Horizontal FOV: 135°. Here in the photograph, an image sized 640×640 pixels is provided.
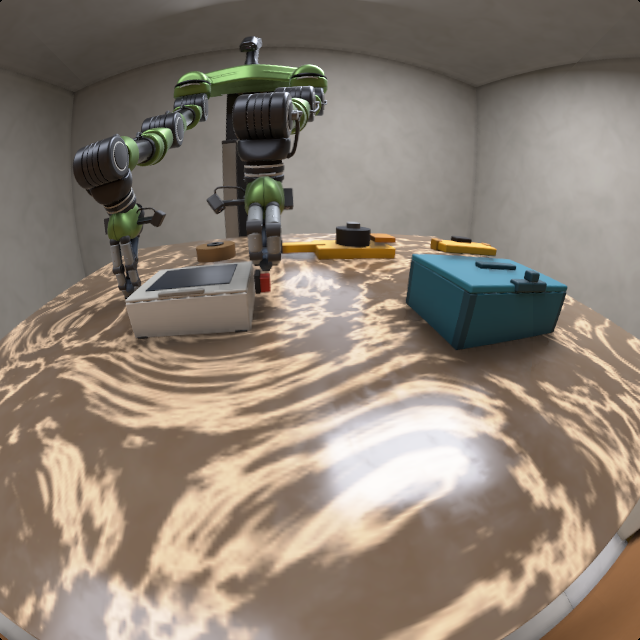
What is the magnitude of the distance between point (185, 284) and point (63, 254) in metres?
3.963

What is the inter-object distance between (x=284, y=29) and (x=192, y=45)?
3.655 feet

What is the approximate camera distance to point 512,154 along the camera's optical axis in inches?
98.06

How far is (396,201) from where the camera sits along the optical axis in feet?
11.057

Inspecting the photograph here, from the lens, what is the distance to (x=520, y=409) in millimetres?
194

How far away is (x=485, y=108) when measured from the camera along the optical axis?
2.634 meters

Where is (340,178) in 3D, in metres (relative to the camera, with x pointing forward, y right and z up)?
(3.124, 0.260, 1.796)

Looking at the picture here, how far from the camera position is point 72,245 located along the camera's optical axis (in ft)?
8.482

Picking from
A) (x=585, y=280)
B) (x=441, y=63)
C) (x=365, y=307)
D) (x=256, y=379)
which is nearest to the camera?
(x=256, y=379)

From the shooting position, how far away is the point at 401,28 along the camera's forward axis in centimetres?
160.2

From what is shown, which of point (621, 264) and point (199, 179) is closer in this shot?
point (621, 264)

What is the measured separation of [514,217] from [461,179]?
104.5 centimetres

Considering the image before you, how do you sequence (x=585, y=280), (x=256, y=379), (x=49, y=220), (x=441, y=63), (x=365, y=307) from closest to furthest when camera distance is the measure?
(x=256, y=379) → (x=365, y=307) → (x=585, y=280) → (x=49, y=220) → (x=441, y=63)

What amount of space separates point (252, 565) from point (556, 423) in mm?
265

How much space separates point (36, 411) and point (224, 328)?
252 millimetres

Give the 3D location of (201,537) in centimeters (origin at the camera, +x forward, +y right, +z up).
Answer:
(10.8, -6.7, -12.3)

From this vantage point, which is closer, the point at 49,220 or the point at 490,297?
the point at 490,297

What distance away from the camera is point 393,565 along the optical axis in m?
0.098

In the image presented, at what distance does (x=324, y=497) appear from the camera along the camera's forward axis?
0.140 meters

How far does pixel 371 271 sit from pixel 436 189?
367.5cm

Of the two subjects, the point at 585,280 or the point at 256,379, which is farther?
the point at 585,280

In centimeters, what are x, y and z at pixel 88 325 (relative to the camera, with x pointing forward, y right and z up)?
(32.7, -37.4, -0.9)

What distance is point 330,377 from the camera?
248mm
